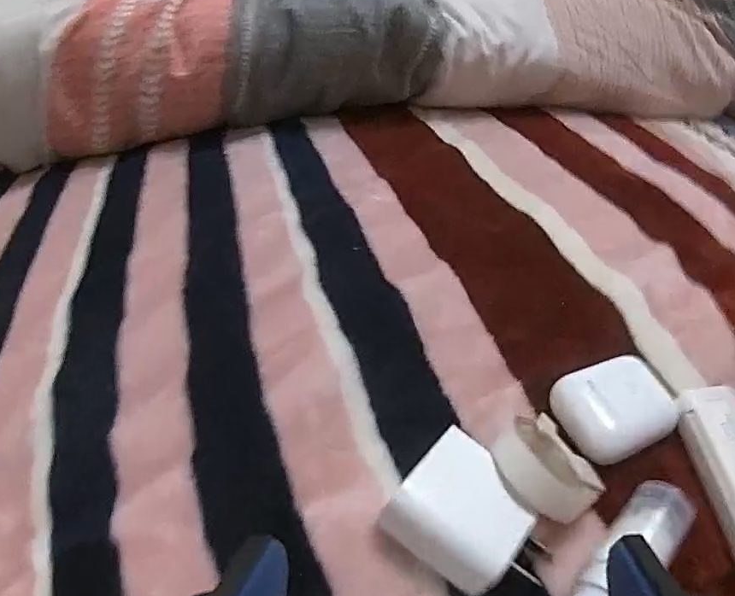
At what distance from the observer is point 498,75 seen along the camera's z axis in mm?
471

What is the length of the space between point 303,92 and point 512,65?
0.657 feet

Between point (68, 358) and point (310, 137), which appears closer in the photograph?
point (68, 358)

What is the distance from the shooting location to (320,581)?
0.151m

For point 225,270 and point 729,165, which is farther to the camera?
point 729,165

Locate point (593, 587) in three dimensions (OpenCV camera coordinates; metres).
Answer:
(0.069, 0.088, 0.132)

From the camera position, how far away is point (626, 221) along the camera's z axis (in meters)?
0.332

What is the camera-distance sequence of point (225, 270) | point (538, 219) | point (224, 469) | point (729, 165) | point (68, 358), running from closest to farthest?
1. point (224, 469)
2. point (68, 358)
3. point (225, 270)
4. point (538, 219)
5. point (729, 165)

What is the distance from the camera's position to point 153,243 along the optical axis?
303 millimetres

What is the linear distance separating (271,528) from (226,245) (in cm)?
17.8

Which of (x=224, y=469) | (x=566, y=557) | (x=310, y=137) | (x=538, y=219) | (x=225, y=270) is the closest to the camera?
(x=566, y=557)

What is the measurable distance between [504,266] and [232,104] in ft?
0.943

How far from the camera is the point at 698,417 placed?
0.185m

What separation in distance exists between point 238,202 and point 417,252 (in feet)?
0.433

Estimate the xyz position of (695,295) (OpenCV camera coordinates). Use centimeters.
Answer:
(19.2, -0.9, 26.9)

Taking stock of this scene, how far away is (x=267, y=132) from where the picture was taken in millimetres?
453

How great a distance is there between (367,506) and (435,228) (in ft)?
0.601

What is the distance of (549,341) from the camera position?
0.234 metres

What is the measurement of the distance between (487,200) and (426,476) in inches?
9.10

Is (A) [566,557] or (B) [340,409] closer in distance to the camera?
(A) [566,557]

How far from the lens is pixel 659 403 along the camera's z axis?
0.633 ft

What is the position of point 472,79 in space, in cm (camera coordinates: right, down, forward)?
(9.2, -21.4, 46.8)

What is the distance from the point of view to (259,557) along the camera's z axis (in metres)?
0.100
